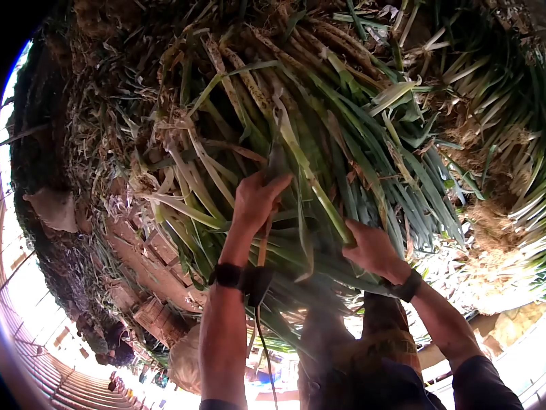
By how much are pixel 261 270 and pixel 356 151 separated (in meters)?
0.348

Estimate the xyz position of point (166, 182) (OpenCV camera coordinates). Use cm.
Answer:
(-33.4, -6.9, 59.4)

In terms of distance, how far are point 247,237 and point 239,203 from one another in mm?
59

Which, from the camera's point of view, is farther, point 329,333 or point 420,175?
point 329,333

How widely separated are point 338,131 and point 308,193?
174 mm

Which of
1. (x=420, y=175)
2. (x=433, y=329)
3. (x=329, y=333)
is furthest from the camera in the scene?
(x=329, y=333)

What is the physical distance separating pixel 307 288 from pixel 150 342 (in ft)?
8.797

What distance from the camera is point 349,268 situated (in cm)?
58.3

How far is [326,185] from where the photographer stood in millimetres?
525

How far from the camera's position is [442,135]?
69.3 centimetres

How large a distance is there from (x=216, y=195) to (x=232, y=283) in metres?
0.366

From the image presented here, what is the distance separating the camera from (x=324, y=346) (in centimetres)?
56.2

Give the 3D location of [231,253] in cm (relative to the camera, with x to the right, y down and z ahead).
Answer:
(-6.6, 7.5, 31.9)

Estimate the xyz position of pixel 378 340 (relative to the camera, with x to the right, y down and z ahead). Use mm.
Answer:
(310, 421, 487)

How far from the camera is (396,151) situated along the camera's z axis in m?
0.419

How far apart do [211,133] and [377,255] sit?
0.544 m

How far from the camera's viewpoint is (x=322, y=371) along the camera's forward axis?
1.589 feet

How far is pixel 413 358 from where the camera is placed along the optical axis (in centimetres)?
37.6

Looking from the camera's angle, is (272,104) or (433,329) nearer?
(433,329)

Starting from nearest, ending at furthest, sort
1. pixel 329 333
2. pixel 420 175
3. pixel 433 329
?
pixel 433 329
pixel 420 175
pixel 329 333

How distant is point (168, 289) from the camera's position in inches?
65.33

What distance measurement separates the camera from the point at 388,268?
1.034 ft
